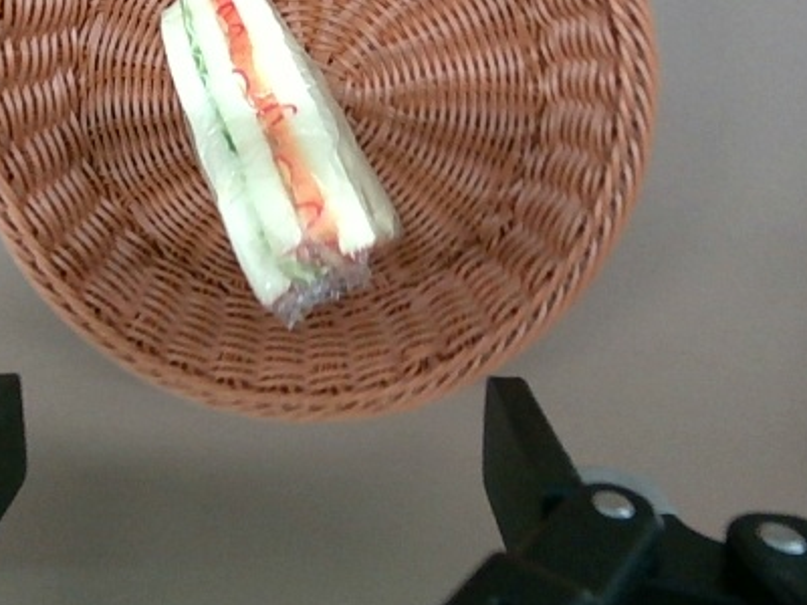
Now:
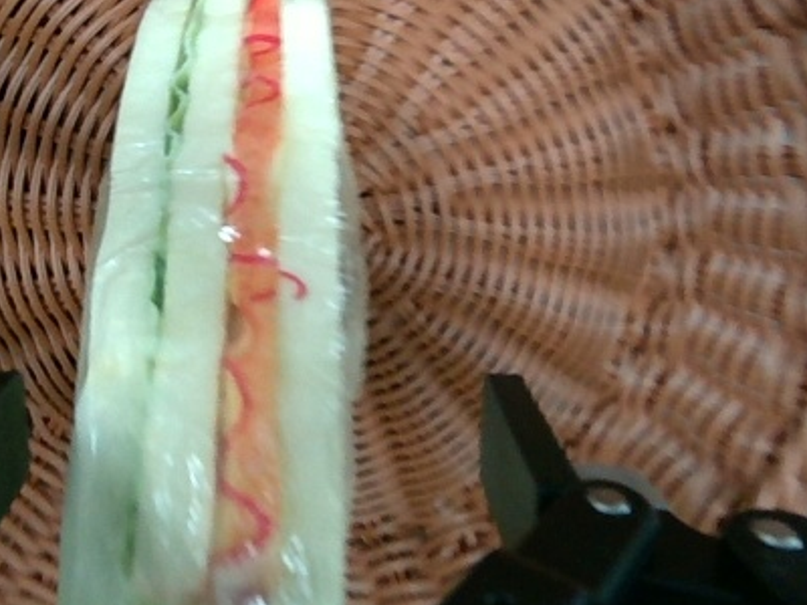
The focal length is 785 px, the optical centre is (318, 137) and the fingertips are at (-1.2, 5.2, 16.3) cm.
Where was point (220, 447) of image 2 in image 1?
[288, 191]
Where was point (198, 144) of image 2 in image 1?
[217, 72]
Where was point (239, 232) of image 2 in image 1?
[255, 101]
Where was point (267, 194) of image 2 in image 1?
[258, 76]
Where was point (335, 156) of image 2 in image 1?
[287, 42]
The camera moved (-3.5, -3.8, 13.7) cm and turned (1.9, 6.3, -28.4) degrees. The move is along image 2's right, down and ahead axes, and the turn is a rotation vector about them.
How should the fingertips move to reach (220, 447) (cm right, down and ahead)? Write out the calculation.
Same point in image 1: (288, 191)
Lens distortion: small
Corrected for the turn = (288, 191) rotated by (-1.9, -6.3, 28.4) degrees = (175, 175)
Shift in y = 175 - 447 = -272 px
Pixels from centre = 175 - 137 = 38 px
Depth = (focal length × move down - pixels from centre × move ahead) / shift = (785 × (-3.8) - 38 × 13.7) / (-272) = (-2983 - 520.6) / (-272) = -3503.6 / (-272) = 12.9 cm
Right of the camera = (x - centre x) × depth / focal length = (220 - 318) × 12.9 / 785 = -1.6 cm
Down from the camera = (y - centre y) × depth / focal length = (447 - 137) × 12.9 / 785 = 5.1 cm
Offset = (right, down, depth) - fingertips = (-1.6, 5.1, 12.9) - (-1.2, 5.2, 16.3) = (-0.4, -0.1, -3.4) cm
Between the fingers? maybe
